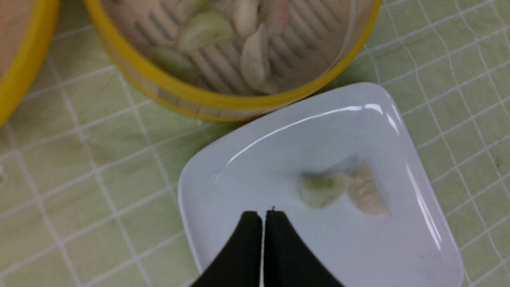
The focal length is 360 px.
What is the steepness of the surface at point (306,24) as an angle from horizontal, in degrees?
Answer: 2°
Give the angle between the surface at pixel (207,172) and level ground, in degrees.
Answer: 32°
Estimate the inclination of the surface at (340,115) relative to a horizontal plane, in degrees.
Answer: 18°
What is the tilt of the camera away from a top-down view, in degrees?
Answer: 17°
